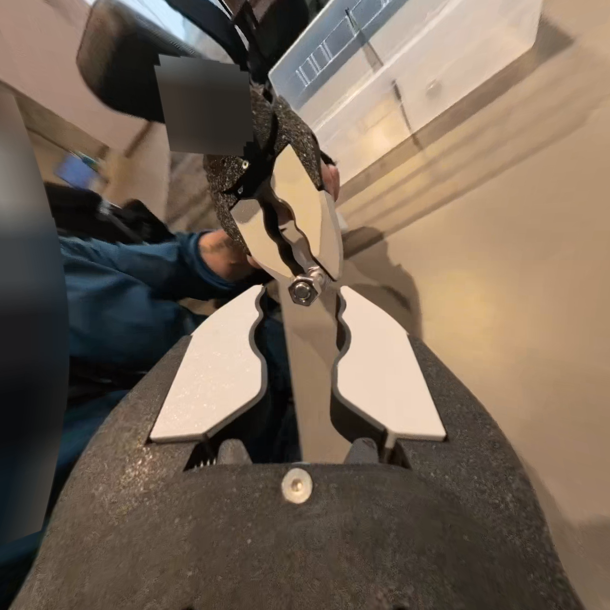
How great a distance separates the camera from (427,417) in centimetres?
6.6

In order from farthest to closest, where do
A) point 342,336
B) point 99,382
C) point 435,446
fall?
point 99,382
point 342,336
point 435,446

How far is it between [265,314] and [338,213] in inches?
12.07

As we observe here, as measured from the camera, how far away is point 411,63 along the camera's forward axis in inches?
10.14

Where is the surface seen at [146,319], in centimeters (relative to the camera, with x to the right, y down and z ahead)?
(-24.5, 2.2, 39.6)

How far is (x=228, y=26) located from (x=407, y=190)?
208.0 cm

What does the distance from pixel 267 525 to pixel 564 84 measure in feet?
1.351

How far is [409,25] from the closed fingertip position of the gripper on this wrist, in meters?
0.494

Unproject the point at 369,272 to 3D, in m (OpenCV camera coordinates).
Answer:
(0.081, -0.041, 0.320)

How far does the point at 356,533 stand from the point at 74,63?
19.578ft

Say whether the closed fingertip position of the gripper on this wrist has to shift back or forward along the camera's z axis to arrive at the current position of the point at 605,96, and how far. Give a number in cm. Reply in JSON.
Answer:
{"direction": "forward", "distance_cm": 8.1}

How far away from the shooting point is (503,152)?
0.264m

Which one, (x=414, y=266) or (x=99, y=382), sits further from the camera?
(x=99, y=382)

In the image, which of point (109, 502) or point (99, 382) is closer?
point (109, 502)

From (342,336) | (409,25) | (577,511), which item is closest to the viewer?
(342,336)

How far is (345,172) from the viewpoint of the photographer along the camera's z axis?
0.367 meters

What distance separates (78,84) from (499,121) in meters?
5.927

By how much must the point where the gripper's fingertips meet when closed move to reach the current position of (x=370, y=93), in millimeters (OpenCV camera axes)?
(73, -218, 130)

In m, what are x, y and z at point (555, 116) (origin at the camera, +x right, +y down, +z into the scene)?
(0.239, -0.180, 0.244)

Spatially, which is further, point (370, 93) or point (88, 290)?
point (88, 290)

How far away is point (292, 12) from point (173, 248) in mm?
1902

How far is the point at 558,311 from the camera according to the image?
0.207m

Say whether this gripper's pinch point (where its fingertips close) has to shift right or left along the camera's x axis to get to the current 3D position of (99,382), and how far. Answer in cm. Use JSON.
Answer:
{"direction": "left", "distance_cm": 27.3}

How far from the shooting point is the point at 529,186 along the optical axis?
0.793ft

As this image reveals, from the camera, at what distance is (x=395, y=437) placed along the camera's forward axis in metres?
0.062

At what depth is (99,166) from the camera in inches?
88.69

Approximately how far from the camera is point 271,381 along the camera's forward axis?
0.482 metres
